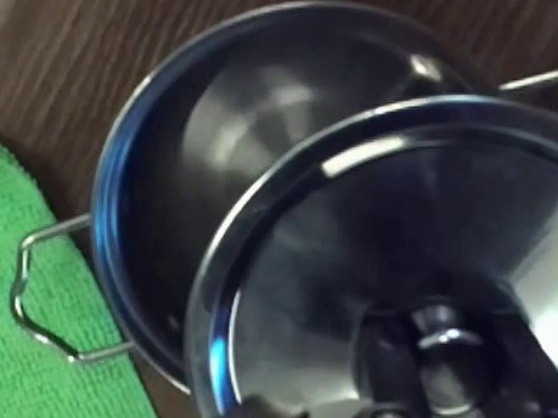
> What's the distance to the point at (534, 204) from the camera position? A rough figure will do. Tell me briefly.
Roughly 170 millimeters from the viewpoint.
> Measure the straight-line distance from the point at (23, 178) to the lid at (368, 226). A rough figure will do. Tell me briefly.
Around 94 millimeters.
> I'm trying to figure out if the point at (23, 178) or the lid at (368, 226) is closer to the camera. Which? Answer in a sentence.
I'd say the lid at (368, 226).
> is the point at (253, 356) more distant from the lens than the point at (0, 372)
No.
